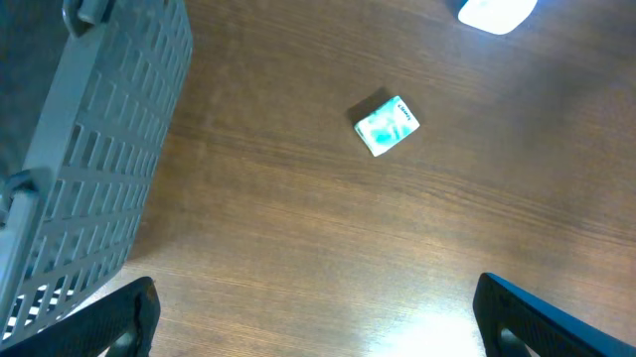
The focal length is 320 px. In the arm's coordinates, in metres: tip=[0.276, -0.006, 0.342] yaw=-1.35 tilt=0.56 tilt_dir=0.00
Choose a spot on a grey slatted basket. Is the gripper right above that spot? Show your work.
Grey slatted basket: at (70, 229)
Spot straight below the gripper: (283, 225)
Gap right in the image ≈ -0.163 m
Gap up in the image ≈ 0.006 m
Image right, in the arm's axes = (cos(yaw), sin(yaw)) = (cos(-1.35), sin(-1.35)) = (0.219, -0.976)
Image up, in the arm's axes = (-sin(yaw), cos(yaw)) = (0.976, 0.219)
Move = gap right * image right + gap up * image up = -0.163 * (0.219, -0.976) + 0.006 * (0.976, 0.219) = (-0.030, 0.160) m
Target = tip + move = (0.276, -0.006) + (-0.030, 0.160) = (0.246, 0.154) m
Distance to move = sqrt((-0.030)^2 + 0.160^2) = 0.163 m
Lined up (within 0.02 m)? 0.163 >= 0.02, so no
